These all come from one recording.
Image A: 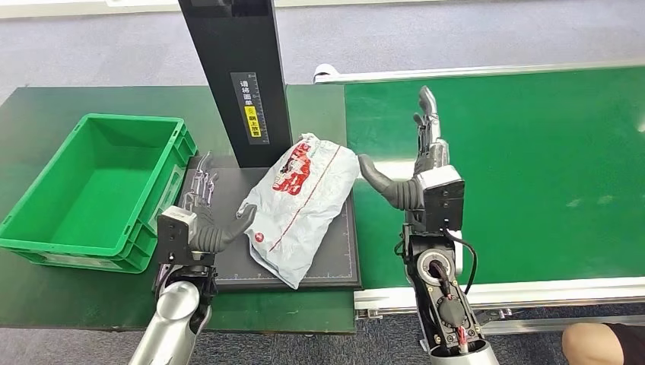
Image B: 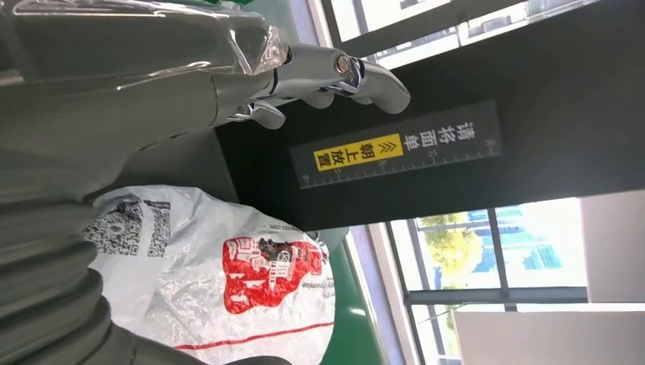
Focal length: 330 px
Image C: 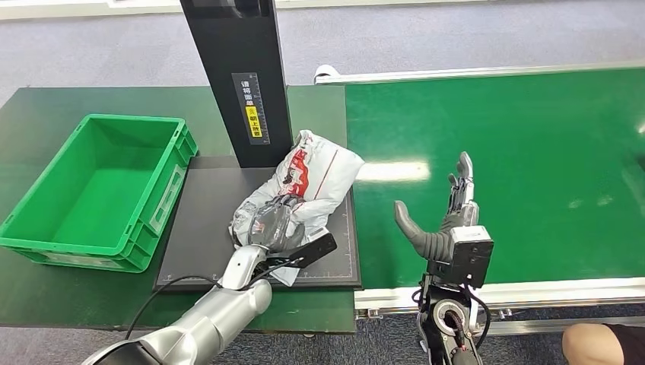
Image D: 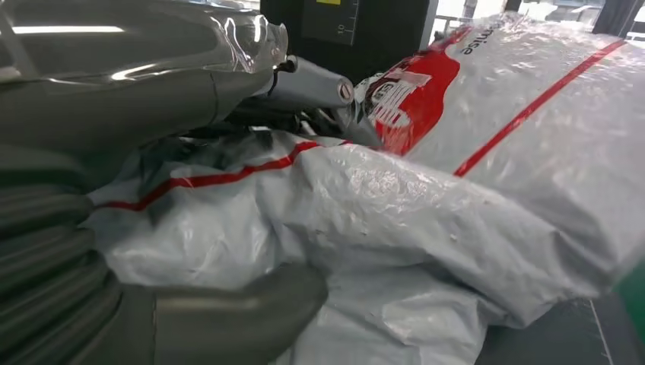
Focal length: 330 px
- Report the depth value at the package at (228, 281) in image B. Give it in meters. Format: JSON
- {"estimate_m": 0.282}
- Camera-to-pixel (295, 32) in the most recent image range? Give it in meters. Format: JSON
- {"estimate_m": 0.277}
